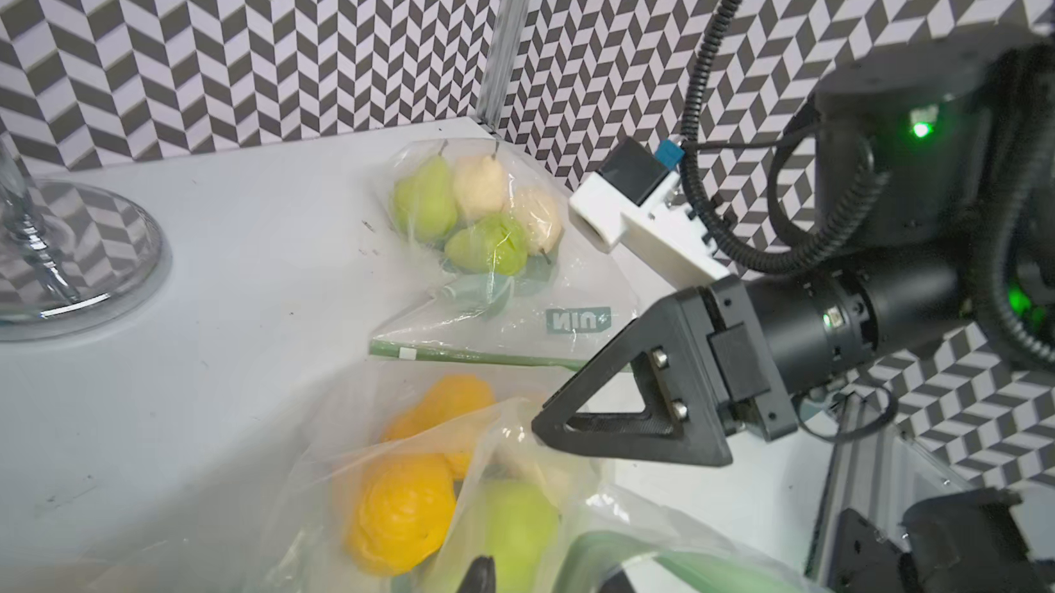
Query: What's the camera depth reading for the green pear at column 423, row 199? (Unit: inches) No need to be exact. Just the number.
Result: 17
